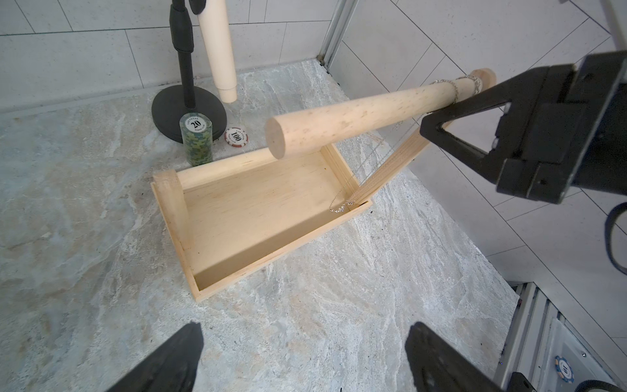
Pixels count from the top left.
How much should the claw move across and up or down to aim at the cream microphone at (217,51)? [inches]
3.9 inches left; 4.8 inches up
What is the separation between the fingertips and the red-white chip at (235,135)? [inches]
13.6 inches
Which direction and how far sideways to align the fingertips with the long dowel at (356,115)? [inches]
1.2 inches right
how much further forward from fingertips to the pale wooden tray at (253,221)
[inches]
8.7 inches
How much higher or lower than the tool line is the long dowel at (356,115), as seen by the wrist camera? [inches]
2.9 inches up
